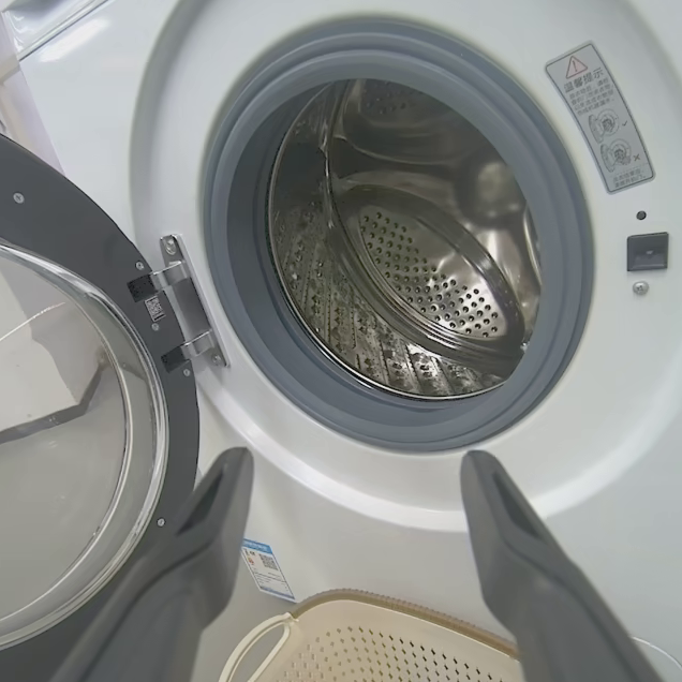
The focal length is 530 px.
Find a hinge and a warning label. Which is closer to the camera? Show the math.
Hinge: pixel (186, 315), depth ≈ 50.4 cm
Warning label: pixel (598, 117), depth ≈ 27.8 cm
Depths: 27.8 < 50.4
Answer: warning label
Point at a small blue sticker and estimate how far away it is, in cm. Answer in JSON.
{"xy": [266, 567], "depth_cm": 67.7}
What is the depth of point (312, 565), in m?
0.62
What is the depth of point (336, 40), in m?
0.32
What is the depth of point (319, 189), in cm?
67.6
